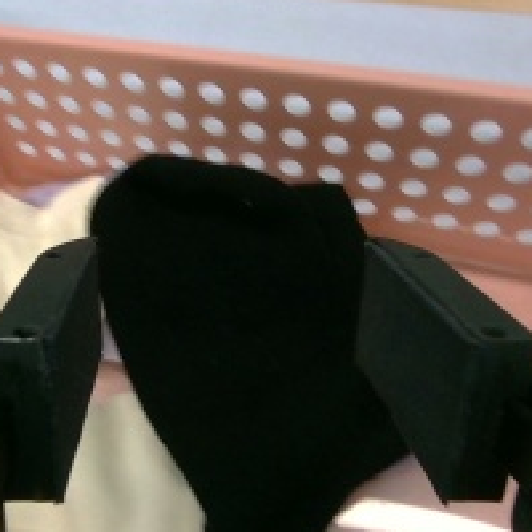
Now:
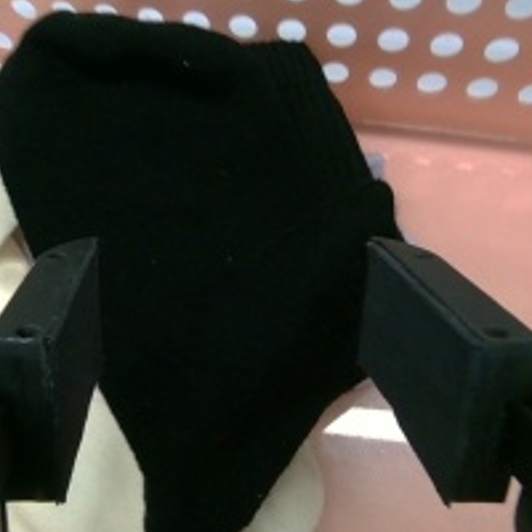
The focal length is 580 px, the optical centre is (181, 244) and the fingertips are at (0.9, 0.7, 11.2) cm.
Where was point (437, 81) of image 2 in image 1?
[448, 220]
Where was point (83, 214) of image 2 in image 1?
[160, 318]
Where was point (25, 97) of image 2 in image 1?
[120, 222]
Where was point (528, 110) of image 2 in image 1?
[524, 247]
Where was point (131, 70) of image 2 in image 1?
[204, 204]
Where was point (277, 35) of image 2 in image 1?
[318, 176]
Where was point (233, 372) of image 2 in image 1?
[278, 463]
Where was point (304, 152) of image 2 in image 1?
[338, 278]
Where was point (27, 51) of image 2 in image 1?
[125, 186]
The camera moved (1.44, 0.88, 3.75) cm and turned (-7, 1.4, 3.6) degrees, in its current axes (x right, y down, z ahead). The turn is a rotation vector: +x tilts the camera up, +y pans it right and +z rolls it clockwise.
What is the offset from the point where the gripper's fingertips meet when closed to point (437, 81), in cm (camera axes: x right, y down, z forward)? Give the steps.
Match in image 1: (448, 220)
Lens distortion: small
Without the rotation = (448, 220) rotated by (7, -1.4, -3.6) degrees = (430, 133)
Disparity in y = 133 - 81 = 52 px
Pixels from centre = 133 - 244 = -111 px
Depth = (focal length · move down - pixels from centre · move ahead) / disparity = (580 · 0.88 - (-111) · 3.75) / 52 = (510.4 - (-416.25)) / 52 = 926.65 / 52 = 17.8 cm
Right of the camera = (x - centre x) · depth / focal length = (437 - 181) · 17.8 / 580 = 7.9 cm
Down from the camera = (y - centre y) · depth / focal length = (81 - 244) · 17.8 / 580 = -5.0 cm
Offset = (right, down, depth) - fingertips = (7.9, -5.0, 17.8) - (0.9, 0.7, 11.2) = (7.0, -5.7, 6.6) cm
Between the fingers? no
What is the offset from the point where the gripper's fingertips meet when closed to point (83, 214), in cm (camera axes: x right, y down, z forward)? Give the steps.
Match in image 1: (160, 318)
Lens distortion: small
Without the rotation = (160, 318) rotated by (7, -1.4, -3.6) degrees = (148, 248)
Disparity in x = 148 - 83 = 65 px
Pixels from centre = 148 - 181 = -33 px
Depth = (focal length · move right - pixels from centre · move ahead) / disparity = (580 · 1.44 - (-33) · 3.75) / 65 = (835.2 - (-123.75)) / 65 = 958.95 / 65 = 14.8 cm
Right of the camera = (x - centre x) · depth / focal length = (83 - 181) · 14.8 / 580 = -2.5 cm
Down from the camera = (y - centre y) · depth / focal length = (214 - 244) · 14.8 / 580 = -0.8 cm
Offset = (right, down, depth) - fingertips = (-2.5, -0.8, 14.8) - (0.9, 0.7, 11.2) = (-3.4, -1.5, 3.6) cm
Between the fingers? no
